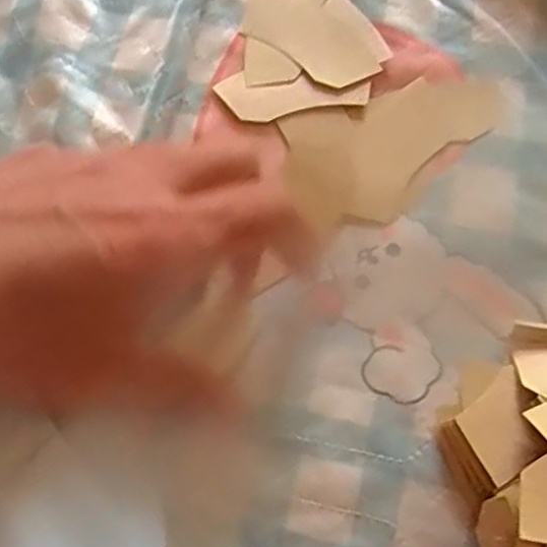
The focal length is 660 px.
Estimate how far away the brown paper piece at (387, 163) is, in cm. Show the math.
Edges: (286, 176), (502, 114)
Physical size: about 8.7 cm
Size in pixels = sqrt((502 - 286)^2 + (176 - 114)^2) = 225 px
Distance from the camera = focal length * physical size / size in pixels = 660 * 8.7 / 225 = 25.5 cm
